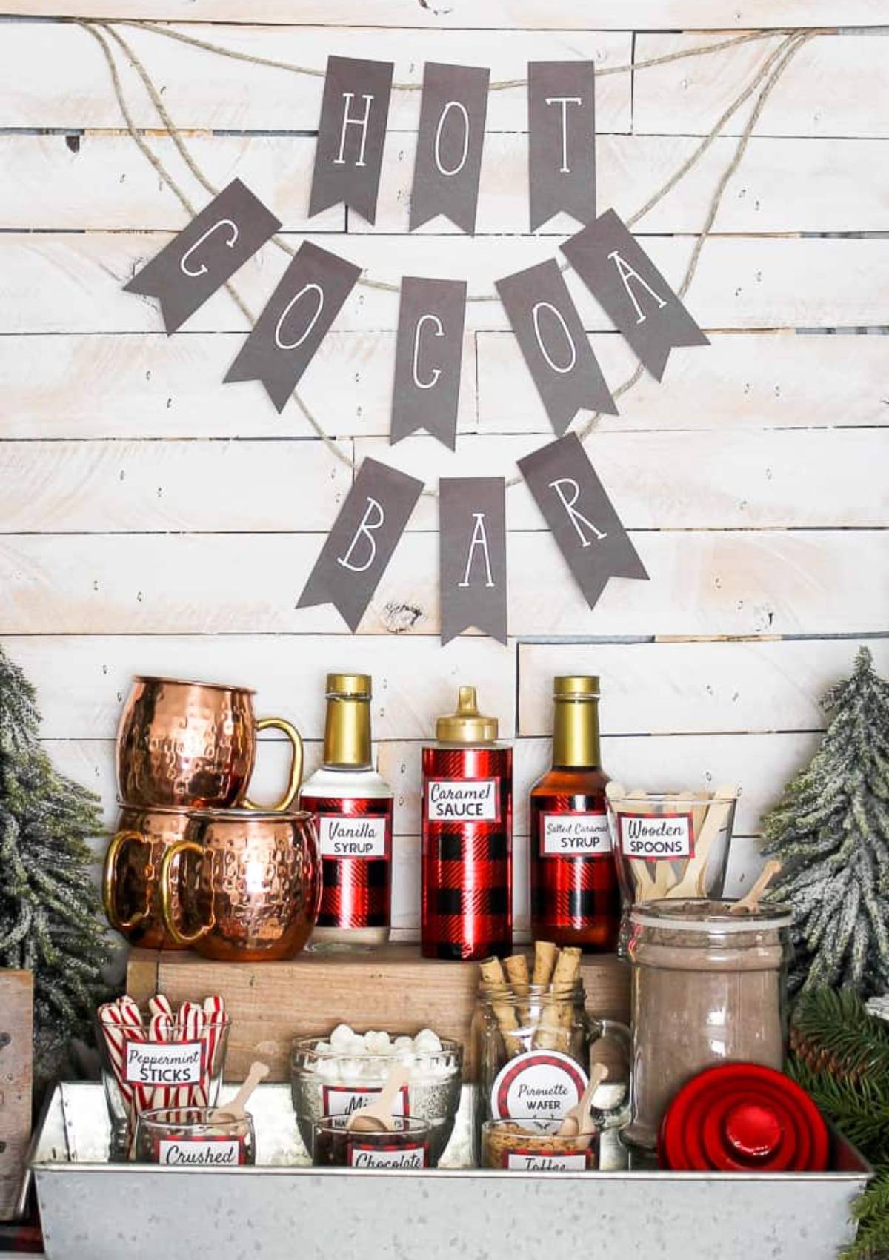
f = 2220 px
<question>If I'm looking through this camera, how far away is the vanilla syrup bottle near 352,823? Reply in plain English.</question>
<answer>Looking through the camera, the vanilla syrup bottle near 352,823 is about 1.60 meters away.</answer>
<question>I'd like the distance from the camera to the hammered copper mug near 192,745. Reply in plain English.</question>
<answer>The distance from the camera to the hammered copper mug near 192,745 is 1.58 meters.</answer>
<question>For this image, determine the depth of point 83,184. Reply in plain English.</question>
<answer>Relative to the camera, point 83,184 sits at a depth of 1.72 meters.</answer>
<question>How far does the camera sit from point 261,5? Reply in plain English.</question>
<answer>Looking through the camera, point 261,5 is about 1.73 meters away.</answer>
